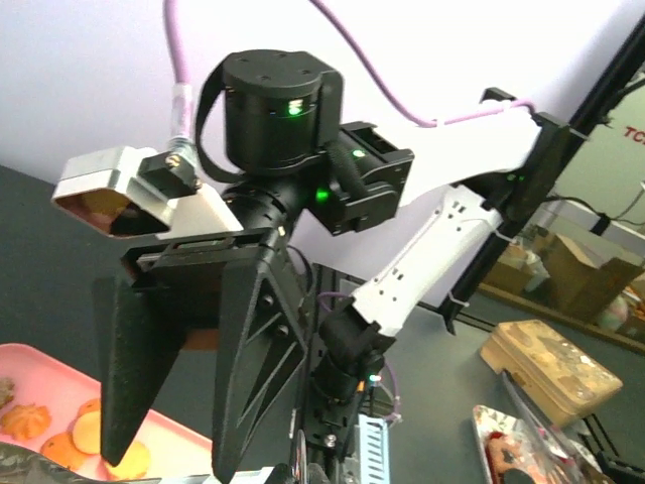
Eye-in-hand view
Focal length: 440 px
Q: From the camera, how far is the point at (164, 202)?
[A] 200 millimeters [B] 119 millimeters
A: [A] 200 millimeters
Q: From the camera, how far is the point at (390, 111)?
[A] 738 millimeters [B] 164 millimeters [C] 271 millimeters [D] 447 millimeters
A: [A] 738 millimeters
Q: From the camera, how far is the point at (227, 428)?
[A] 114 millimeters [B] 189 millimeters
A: [B] 189 millimeters
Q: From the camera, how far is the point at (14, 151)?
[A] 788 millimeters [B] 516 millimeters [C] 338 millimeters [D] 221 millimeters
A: [A] 788 millimeters
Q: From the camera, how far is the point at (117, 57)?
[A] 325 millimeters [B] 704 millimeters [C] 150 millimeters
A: [B] 704 millimeters
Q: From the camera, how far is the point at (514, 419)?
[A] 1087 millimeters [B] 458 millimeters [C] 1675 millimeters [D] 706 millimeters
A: [D] 706 millimeters
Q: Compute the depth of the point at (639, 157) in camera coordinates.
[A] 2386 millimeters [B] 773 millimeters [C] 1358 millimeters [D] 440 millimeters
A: [A] 2386 millimeters
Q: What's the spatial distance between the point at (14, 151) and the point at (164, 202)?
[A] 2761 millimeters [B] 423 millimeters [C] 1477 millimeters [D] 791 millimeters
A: [D] 791 millimeters
